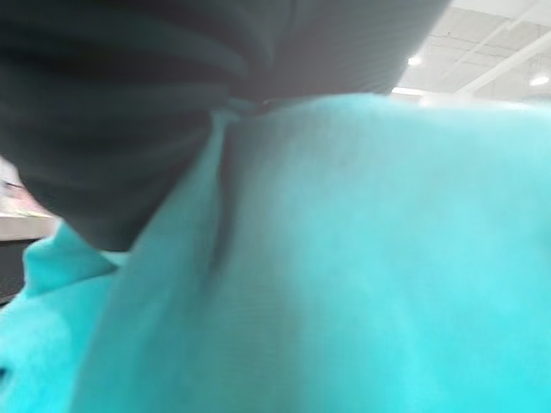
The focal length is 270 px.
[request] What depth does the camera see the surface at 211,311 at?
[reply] Approx. 6 cm.
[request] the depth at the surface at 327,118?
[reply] Approx. 6 cm.
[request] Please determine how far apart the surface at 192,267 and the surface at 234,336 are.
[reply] Approx. 2 cm.
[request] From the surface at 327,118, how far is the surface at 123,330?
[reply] Approx. 7 cm.
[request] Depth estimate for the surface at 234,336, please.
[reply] Approx. 6 cm.
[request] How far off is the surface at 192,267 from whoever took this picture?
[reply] Approx. 7 cm.
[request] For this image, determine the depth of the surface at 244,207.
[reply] Approx. 6 cm.
